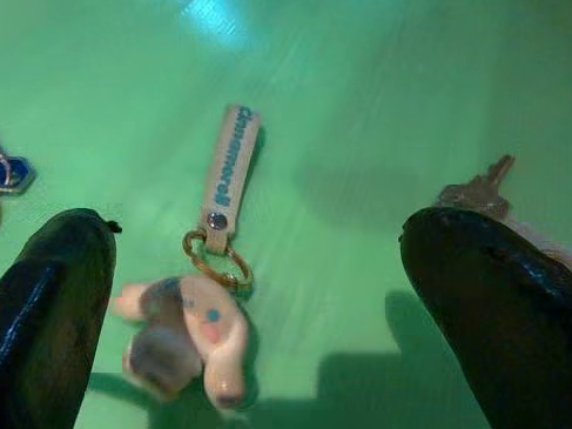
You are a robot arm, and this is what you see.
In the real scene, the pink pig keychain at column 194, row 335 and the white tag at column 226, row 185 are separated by 2.6in, point to point.
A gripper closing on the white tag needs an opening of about 0.6in.
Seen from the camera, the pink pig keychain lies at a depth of 5.5in.
